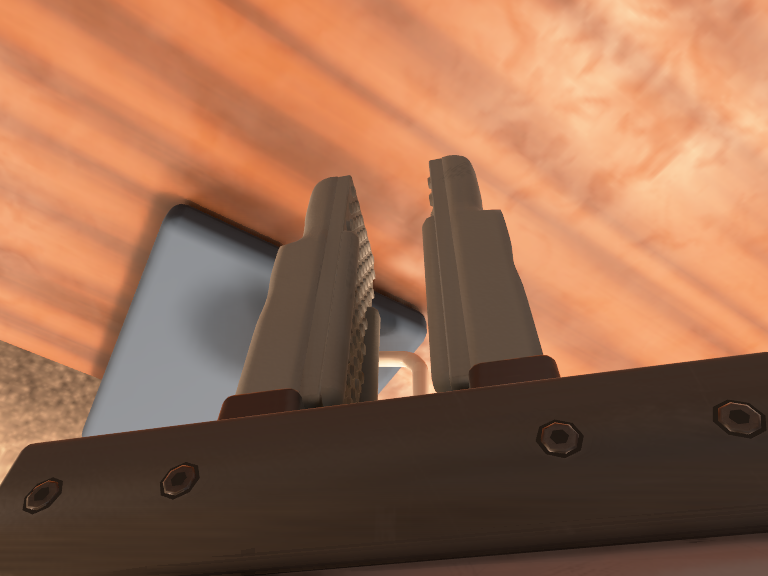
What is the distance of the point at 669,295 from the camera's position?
0.42 meters

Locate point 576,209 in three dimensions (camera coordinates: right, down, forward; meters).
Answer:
(0.128, -0.052, 0.378)

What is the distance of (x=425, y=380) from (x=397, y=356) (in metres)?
0.03

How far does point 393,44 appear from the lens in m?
0.32

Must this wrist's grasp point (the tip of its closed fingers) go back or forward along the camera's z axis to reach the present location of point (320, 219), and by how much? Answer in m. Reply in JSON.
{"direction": "back", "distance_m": 0.024}

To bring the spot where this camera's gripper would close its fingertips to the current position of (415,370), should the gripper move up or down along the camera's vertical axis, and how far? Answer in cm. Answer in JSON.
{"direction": "down", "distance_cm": 7.4}

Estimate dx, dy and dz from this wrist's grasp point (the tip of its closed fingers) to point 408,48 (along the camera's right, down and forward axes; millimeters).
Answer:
(10, -114, 166)

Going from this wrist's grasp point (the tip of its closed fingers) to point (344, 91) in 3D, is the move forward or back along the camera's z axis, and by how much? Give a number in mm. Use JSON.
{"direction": "forward", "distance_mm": 181}

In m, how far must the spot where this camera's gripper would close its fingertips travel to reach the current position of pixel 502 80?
0.21

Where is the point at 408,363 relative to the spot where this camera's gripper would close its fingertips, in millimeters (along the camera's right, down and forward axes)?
(12, 71, 228)

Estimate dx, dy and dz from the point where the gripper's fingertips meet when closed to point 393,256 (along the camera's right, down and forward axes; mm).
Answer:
(3, -2, 253)

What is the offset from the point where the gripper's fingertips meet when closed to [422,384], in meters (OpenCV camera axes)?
(0.020, 0.081, 0.207)

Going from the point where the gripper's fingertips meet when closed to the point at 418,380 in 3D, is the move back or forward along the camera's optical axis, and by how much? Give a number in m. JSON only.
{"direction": "forward", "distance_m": 0.210}

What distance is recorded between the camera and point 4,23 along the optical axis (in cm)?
31.5

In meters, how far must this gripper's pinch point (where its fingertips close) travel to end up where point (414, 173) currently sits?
0.22

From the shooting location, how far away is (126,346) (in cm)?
42.5

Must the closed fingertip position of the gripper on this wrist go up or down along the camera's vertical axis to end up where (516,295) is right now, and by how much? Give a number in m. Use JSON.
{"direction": "down", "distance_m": 0.021}

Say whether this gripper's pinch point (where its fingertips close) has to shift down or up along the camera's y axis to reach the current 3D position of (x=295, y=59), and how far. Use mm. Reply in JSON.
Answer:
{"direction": "up", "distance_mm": 110}
